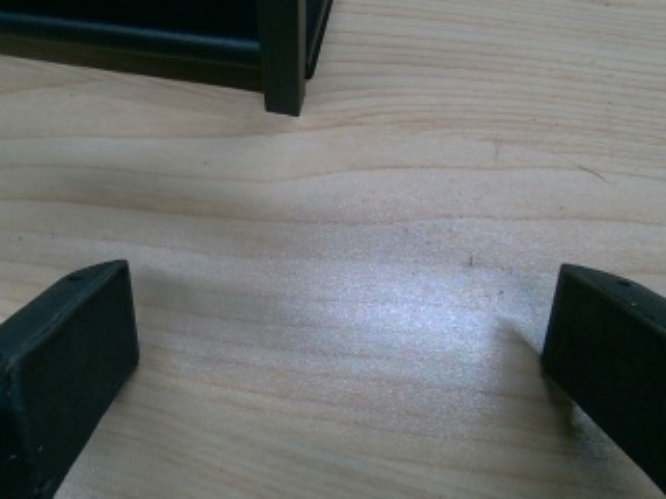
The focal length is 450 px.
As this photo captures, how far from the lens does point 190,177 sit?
160mm

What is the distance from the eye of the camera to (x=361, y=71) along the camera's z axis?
0.188 metres

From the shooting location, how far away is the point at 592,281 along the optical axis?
0.088 meters

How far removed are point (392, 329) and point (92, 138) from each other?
0.436 ft

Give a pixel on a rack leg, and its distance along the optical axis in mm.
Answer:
(286, 57), 156 mm

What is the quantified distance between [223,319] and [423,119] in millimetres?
106

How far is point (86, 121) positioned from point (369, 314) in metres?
0.134

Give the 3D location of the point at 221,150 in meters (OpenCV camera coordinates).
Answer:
(-0.042, -0.037, 0.166)

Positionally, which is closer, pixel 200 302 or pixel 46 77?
pixel 200 302

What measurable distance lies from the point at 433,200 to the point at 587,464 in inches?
3.40

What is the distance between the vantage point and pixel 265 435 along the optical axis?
0.392 feet

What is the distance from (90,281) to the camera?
8.1 centimetres

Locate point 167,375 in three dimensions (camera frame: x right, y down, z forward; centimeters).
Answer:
(-4.7, 3.6, 12.6)

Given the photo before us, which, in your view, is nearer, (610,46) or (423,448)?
(423,448)

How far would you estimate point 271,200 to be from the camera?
15.6 centimetres

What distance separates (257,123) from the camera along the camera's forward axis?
0.173 metres

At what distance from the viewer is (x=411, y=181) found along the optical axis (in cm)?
16.0

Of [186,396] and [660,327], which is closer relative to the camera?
[660,327]
